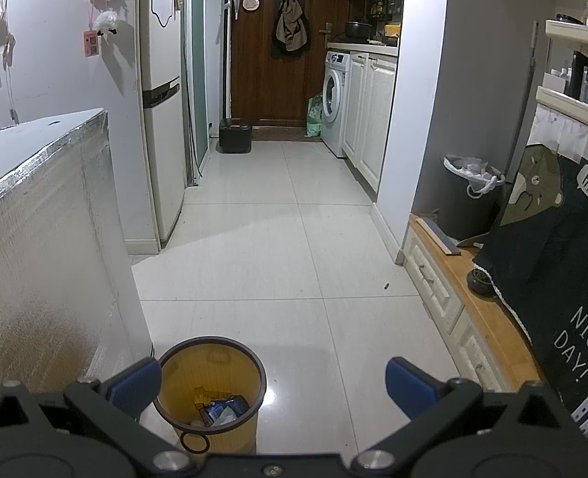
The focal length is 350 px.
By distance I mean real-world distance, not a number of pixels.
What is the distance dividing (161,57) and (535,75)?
4.912ft

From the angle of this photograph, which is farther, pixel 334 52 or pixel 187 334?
pixel 334 52

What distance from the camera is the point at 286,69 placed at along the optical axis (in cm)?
303.1

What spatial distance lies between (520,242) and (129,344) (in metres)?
1.117

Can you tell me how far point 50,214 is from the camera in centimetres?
44.5

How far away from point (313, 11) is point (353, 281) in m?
2.677

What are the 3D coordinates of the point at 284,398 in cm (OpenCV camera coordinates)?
(-2.4, 45.9, 93.5)

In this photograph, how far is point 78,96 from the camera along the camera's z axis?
1.077 metres

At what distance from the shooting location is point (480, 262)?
1.019 metres

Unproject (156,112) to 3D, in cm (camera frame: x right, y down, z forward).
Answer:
(-54.0, -52.0, 126.1)

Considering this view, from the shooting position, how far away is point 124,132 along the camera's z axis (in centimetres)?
119.6

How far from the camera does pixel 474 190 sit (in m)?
1.128

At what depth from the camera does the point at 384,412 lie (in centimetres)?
90.9

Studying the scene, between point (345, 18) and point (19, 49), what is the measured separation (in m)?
2.806

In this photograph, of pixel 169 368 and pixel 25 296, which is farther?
pixel 169 368

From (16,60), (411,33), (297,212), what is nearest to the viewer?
(16,60)

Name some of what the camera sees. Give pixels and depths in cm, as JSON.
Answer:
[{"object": "fridge", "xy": [163, 136], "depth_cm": 140.7}, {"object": "trash", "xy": [222, 410], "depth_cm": 76.6}, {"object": "tiled corridor", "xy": [278, 239], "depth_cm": 166.0}, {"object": "dark cloth", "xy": [573, 277], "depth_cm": 64.7}, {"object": "lined black bin", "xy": [467, 195], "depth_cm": 115.3}, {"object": "low wooden bench", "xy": [488, 319], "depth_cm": 90.5}]

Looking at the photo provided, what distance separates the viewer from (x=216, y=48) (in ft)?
8.511
